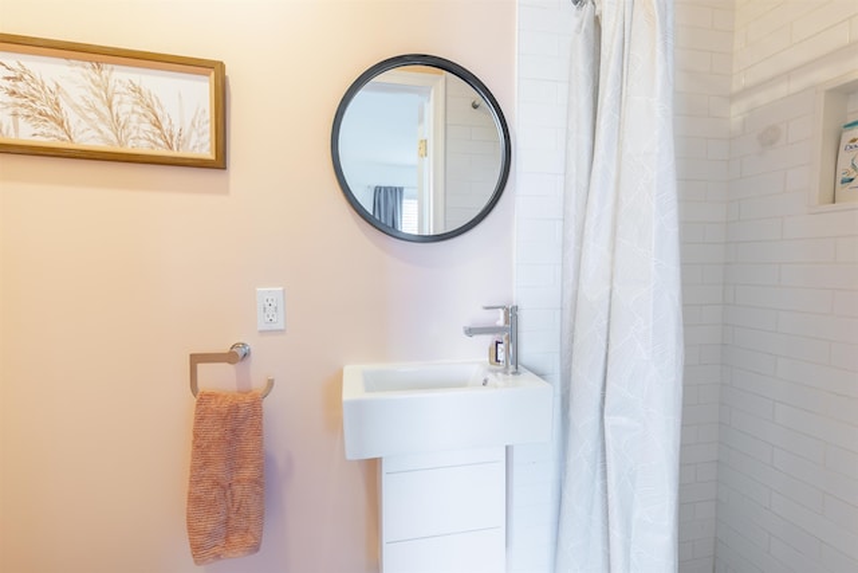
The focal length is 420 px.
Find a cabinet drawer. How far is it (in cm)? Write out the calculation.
Location: (443, 501)
Opposite edges: (382, 511), (504, 490)
Apparent size = sqrt((504 - 382)**2 + (511 - 490)**2) = 124 px
Real size ~ 30.9 cm
Depth = focal length * real size / apparent size = 420 * 30.9 / 124 = 104.7 cm
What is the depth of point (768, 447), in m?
1.227
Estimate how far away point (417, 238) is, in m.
1.128
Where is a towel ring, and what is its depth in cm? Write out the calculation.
Location: (223, 358)
Opposite edges: (191, 364), (272, 376)
Apparent size = sqrt((272 - 191)**2 + (376 - 364)**2) = 82 px
Real size ~ 19.8 cm
Depth = focal length * real size / apparent size = 420 * 19.8 / 82 = 101.4 cm
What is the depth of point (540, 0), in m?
1.148
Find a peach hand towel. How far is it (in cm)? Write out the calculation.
Location: (225, 477)
Opposite edges: (221, 558), (231, 392)
Apparent size = sqrt((231 - 221)**2 + (558 - 392)**2) = 166 px
Real size ~ 39.0 cm
Depth = focal length * real size / apparent size = 420 * 39.0 / 166 = 98.7 cm
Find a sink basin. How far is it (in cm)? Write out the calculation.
Location: (441, 408)
Opposite edges: (345, 408), (551, 405)
Apparent size = sqrt((551 - 345)**2 + (408 - 405)**2) = 206 px
Real size ~ 46.9 cm
Depth = focal length * real size / apparent size = 420 * 46.9 / 206 = 95.6 cm
